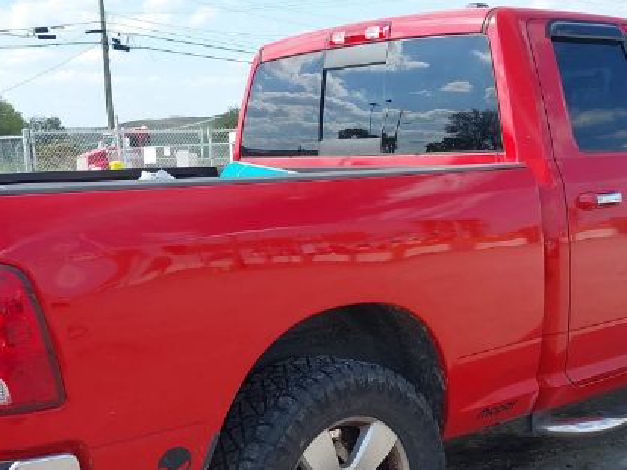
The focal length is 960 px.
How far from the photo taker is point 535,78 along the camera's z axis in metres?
3.81

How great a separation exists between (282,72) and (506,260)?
1882mm

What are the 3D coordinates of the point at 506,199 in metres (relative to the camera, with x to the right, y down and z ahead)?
(0.69, -0.13, 3.46)

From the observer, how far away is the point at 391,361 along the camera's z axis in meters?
3.46

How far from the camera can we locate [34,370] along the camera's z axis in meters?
2.35

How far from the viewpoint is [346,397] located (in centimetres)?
290

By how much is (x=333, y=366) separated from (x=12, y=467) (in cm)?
103

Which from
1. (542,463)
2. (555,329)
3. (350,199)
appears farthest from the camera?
(542,463)

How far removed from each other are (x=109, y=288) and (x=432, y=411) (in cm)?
141

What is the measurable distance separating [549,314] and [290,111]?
175 centimetres

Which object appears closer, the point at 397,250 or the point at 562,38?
the point at 397,250

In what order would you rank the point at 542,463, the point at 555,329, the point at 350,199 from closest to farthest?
the point at 350,199 → the point at 555,329 → the point at 542,463

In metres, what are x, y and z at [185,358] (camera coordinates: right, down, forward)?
(-0.35, 0.34, 2.60)

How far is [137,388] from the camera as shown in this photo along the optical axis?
251 cm

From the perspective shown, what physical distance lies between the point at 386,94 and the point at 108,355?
217 cm

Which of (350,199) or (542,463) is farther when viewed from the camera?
(542,463)

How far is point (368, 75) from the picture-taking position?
4324mm

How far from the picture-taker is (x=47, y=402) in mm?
2374

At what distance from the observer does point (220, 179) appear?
270 cm

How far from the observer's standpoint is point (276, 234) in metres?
2.79

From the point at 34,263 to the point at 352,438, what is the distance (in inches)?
49.6

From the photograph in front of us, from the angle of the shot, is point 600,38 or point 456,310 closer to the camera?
point 456,310

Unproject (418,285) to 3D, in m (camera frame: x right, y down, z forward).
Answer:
(0.35, 0.17, 3.18)
